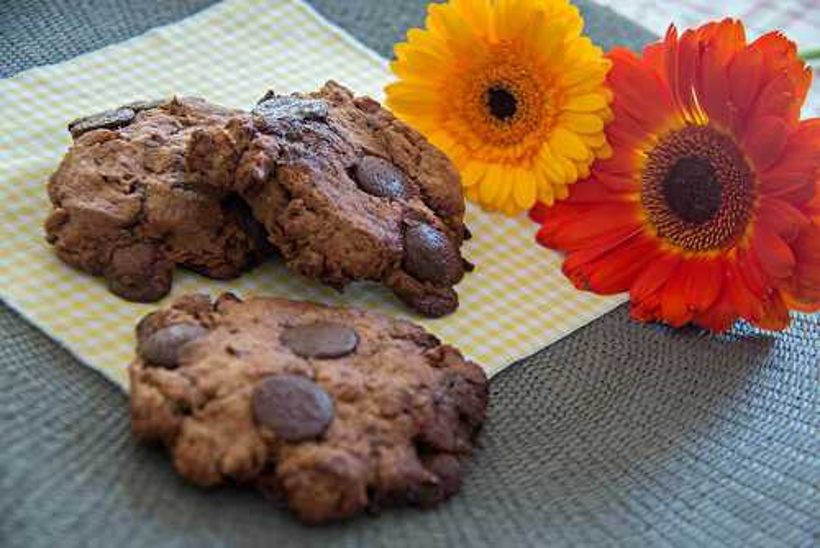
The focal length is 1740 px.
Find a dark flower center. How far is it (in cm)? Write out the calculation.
Position in the image: (697, 189)
Edge pixels: (683, 128), (712, 248)
Span in pixels = sqrt((712 - 683)^2 + (248 - 128)^2) = 123 px
True span: about 3.2 cm
Distance from the camera = focal length * true span / span in pixels = 1740 * 3.2 / 123 = 45.3 cm
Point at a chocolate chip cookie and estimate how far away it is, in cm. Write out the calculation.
Position in the image: (307, 402)
Edge pixels: (130, 369), (474, 435)
Span in pixels = sqrt((474 - 130)^2 + (435 - 369)^2) = 350 px
True span: about 7.6 cm
Distance from the camera = focal length * true span / span in pixels = 1740 * 7.6 / 350 = 37.8 cm
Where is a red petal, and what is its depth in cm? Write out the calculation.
Position in the image: (587, 225)
Edge pixels: (538, 240), (635, 214)
Span in pixels = sqrt((635 - 538)^2 + (240 - 214)^2) = 100 px
True span: about 2.7 cm
Distance from the camera = focal length * true span / span in pixels = 1740 * 2.7 / 100 = 47.0 cm
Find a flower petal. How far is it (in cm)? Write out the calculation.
Position in the image: (676, 297)
Edge pixels: (673, 325), (681, 261)
Span in pixels = sqrt((681 - 673)^2 + (325 - 261)^2) = 64 px
True span: about 1.7 cm
Distance from the camera = focal length * true span / span in pixels = 1740 * 1.7 / 64 = 46.2 cm
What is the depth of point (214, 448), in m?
0.367
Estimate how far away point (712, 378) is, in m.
0.437
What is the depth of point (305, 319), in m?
0.405
